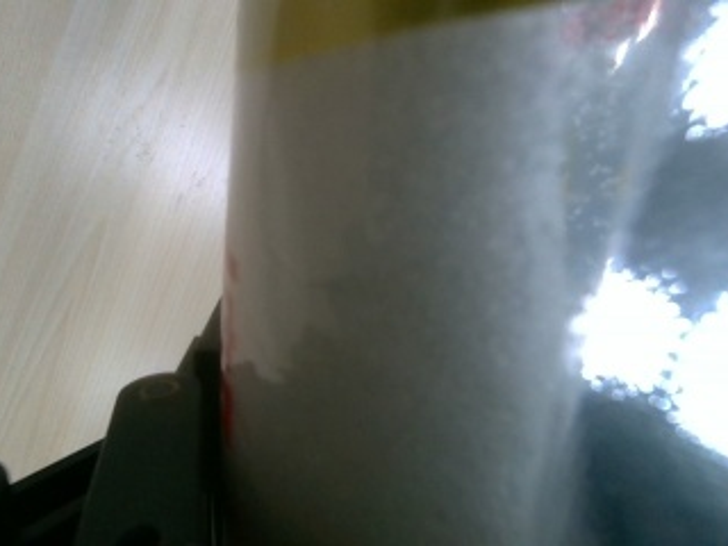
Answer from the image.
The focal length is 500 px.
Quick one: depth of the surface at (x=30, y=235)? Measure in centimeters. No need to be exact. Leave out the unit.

21

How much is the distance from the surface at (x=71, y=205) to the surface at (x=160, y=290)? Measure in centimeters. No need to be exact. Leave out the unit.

12

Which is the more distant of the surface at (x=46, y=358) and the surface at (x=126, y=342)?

surface at (x=126, y=342)

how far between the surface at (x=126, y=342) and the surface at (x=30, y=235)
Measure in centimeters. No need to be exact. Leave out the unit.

14

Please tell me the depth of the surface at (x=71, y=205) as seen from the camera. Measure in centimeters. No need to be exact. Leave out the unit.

23

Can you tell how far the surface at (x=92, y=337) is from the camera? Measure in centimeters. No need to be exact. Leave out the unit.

29

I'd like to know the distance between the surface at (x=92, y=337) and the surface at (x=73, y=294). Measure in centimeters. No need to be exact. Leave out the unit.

4

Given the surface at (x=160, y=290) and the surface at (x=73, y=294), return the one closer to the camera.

surface at (x=73, y=294)

